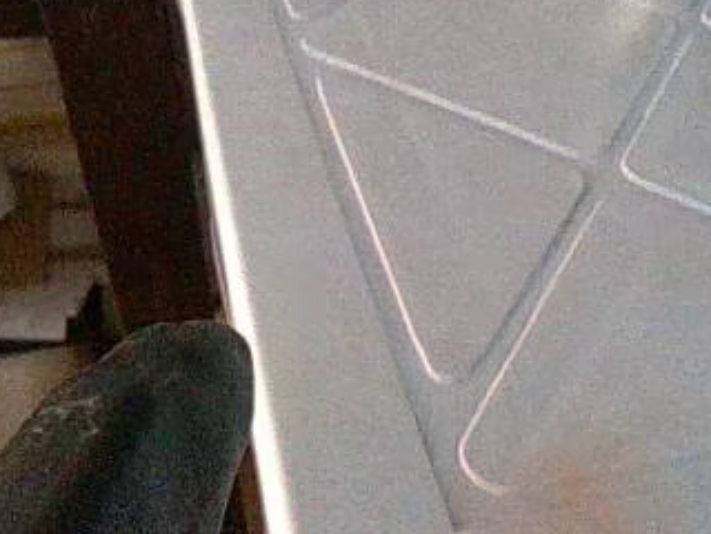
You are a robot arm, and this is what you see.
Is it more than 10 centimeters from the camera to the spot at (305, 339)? Yes
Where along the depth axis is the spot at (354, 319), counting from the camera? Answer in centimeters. 17.5 centimeters
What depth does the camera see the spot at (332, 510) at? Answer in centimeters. 14.0 centimeters
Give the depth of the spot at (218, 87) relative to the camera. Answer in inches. 9.9 inches
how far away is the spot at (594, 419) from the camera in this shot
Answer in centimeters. 15.4 centimeters
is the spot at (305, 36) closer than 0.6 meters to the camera Yes
